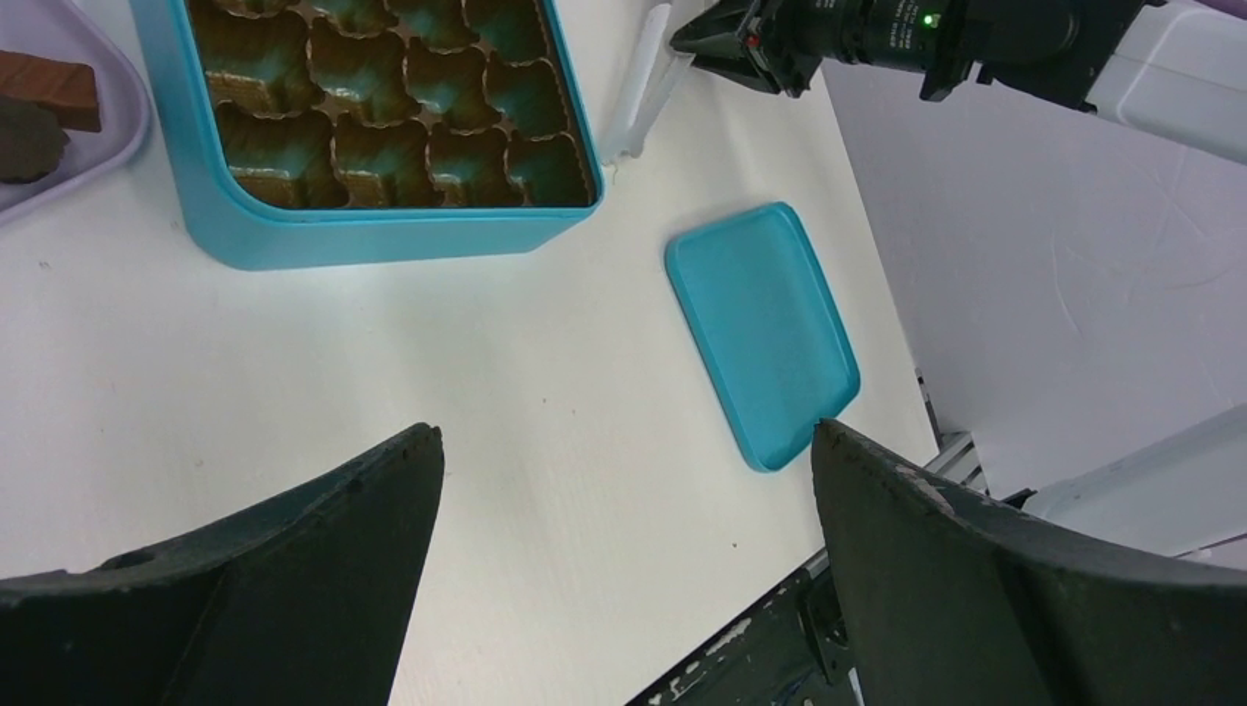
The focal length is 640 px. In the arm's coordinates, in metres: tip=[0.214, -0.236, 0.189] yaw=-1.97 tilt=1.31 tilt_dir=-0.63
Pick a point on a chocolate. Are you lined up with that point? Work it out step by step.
Chocolate: at (33, 136)
Going straight down, the gripper lands at: (359, 502)
Error right in the image ≈ -0.132 m
Error up in the image ≈ 0.110 m
Image right, in the arm's axes = (cos(yaw), sin(yaw)) = (cos(-1.97), sin(-1.97)) = (-0.389, -0.921)
Image up, in the arm's axes = (-sin(yaw), cos(yaw)) = (0.921, -0.389)
Move = error right * image right + error up * image up = -0.132 * (-0.389, -0.921) + 0.110 * (0.921, -0.389) = (0.153, 0.079) m
Target = tip + move = (0.214, -0.236) + (0.153, 0.079) = (0.367, -0.157) m
Length of the move = sqrt(0.153^2 + 0.079^2) = 0.172 m
Lined up (within 0.02 m)? 0.172 >= 0.02, so no
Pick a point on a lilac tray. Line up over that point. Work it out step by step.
Lilac tray: at (66, 44)
Going straight down, the gripper lands at: (359, 502)
Error right in the image ≈ -0.134 m
Error up in the image ≈ 0.160 m
Image right, in the arm's axes = (cos(yaw), sin(yaw)) = (cos(-1.97), sin(-1.97)) = (-0.389, -0.921)
Image up, in the arm's axes = (-sin(yaw), cos(yaw)) = (0.921, -0.389)
Move = error right * image right + error up * image up = -0.134 * (-0.389, -0.921) + 0.160 * (0.921, -0.389) = (0.199, 0.061) m
Target = tip + move = (0.214, -0.236) + (0.199, 0.061) = (0.413, -0.175) m
Length of the move = sqrt(0.199^2 + 0.061^2) = 0.208 m
Lined up to begin with (within 0.02 m)? 0.208 >= 0.02, so no
